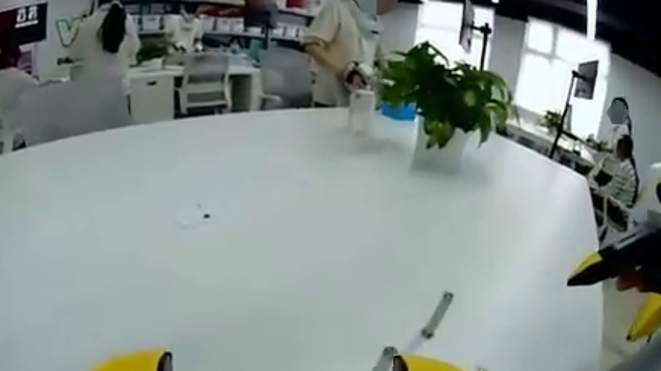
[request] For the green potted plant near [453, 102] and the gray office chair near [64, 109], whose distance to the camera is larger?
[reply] The gray office chair lies farther out.
